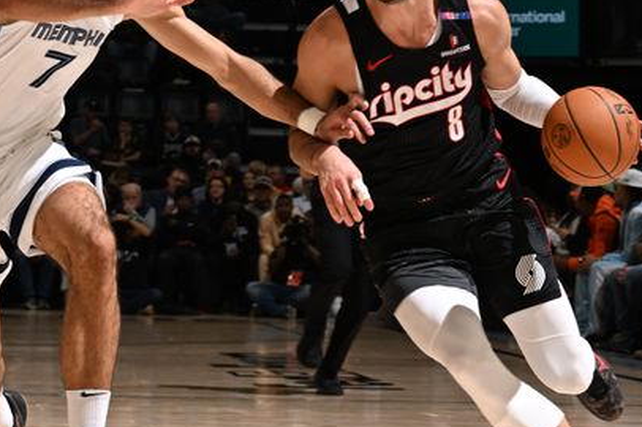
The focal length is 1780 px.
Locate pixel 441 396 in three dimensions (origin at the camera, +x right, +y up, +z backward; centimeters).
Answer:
(58, -87, -850)

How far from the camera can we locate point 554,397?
27.9 ft

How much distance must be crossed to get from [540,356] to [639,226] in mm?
6844

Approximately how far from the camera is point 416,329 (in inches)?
178

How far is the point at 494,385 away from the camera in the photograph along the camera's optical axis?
4.43 meters

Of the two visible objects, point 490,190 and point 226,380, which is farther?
point 226,380

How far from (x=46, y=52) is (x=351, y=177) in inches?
37.0

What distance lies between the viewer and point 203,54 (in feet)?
15.8

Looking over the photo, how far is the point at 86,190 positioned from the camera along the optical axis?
472 centimetres

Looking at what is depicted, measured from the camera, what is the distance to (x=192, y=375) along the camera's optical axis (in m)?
9.30

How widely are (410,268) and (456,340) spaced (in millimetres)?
289

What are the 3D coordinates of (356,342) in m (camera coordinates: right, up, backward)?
(0.23, -0.84, -11.66)

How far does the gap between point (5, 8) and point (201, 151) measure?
428 inches

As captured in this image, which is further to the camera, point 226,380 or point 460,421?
point 226,380

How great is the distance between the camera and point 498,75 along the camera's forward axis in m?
4.79

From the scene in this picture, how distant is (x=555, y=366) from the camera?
4.65 m

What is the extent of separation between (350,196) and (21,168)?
3.20ft

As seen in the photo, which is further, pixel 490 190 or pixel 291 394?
pixel 291 394

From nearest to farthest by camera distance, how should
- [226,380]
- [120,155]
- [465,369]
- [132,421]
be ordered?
1. [465,369]
2. [132,421]
3. [226,380]
4. [120,155]

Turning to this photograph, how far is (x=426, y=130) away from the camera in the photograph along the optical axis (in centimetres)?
468

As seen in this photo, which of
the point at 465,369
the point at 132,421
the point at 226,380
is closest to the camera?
the point at 465,369

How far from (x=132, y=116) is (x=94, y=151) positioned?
3.95ft

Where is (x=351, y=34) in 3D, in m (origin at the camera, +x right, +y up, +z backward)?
(0.08, 0.47, -4.65)
